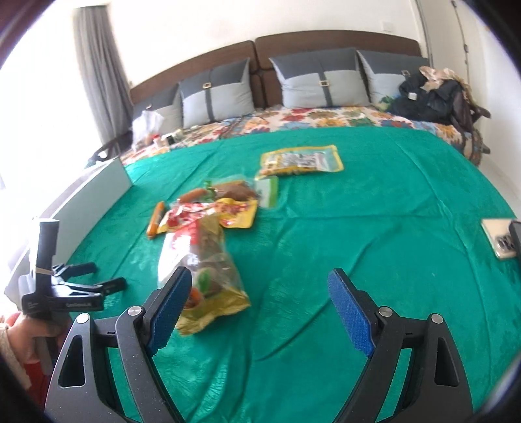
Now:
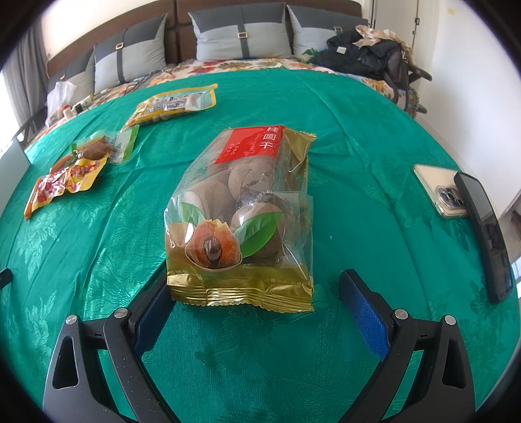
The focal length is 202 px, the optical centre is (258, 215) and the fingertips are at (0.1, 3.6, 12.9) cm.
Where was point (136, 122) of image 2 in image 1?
[272, 173]
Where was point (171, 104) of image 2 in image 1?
[303, 162]
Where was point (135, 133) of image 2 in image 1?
[276, 184]
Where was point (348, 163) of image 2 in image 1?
[440, 223]
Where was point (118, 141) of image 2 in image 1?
[257, 187]
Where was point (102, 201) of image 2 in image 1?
[260, 239]
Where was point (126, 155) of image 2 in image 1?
[272, 202]
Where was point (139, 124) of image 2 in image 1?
[276, 176]
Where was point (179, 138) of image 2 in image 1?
[318, 194]
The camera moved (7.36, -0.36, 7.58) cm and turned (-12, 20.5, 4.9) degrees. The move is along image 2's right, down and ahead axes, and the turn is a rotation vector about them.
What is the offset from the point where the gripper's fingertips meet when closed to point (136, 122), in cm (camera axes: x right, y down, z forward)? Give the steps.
In image 1: (272, 173)
Lens distortion: too large to triangulate
Depth: about 22.9 cm
Right of the camera: about -17.6 cm
Down from the camera: about -13.4 cm
From the fingertips = (right, down, depth) - fingertips = (-17.6, -13.4, 22.9) - (0.1, 3.6, 12.9) = (-17.7, -17.0, 10.0) cm
Would the fingertips close on that exact spot? no
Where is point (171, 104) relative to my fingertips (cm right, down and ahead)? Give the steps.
In image 1: (303, 162)
Lens distortion: too large to triangulate
Depth: about 23.5 cm
Right of the camera: about -12.4 cm
Down from the camera: about -15.7 cm
From the fingertips = (right, down, depth) - fingertips = (-12.4, -15.7, 23.5) - (0.1, 3.6, 12.9) = (-12.5, -19.3, 10.6) cm
Would the fingertips close on that exact spot? no
